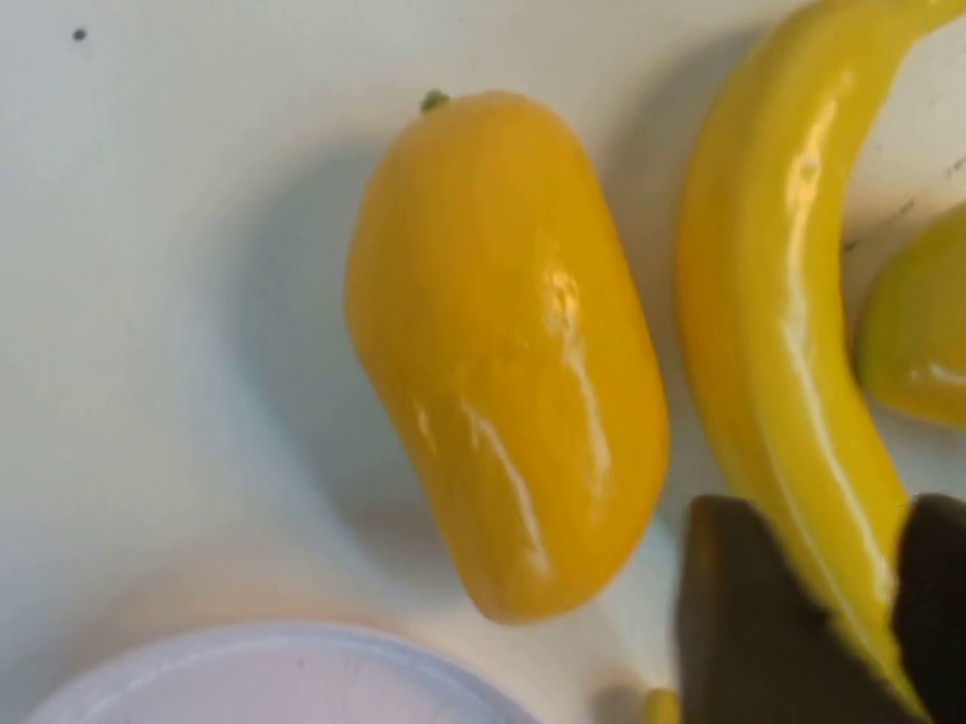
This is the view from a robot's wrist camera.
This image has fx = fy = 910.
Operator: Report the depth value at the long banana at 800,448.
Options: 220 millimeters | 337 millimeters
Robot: 220 millimeters
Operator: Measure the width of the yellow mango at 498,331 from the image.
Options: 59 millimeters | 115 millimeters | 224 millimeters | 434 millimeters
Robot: 59 millimeters
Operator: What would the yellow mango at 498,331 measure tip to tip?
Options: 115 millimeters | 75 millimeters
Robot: 115 millimeters
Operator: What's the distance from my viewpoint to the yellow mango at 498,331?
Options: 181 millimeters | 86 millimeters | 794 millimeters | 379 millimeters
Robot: 181 millimeters
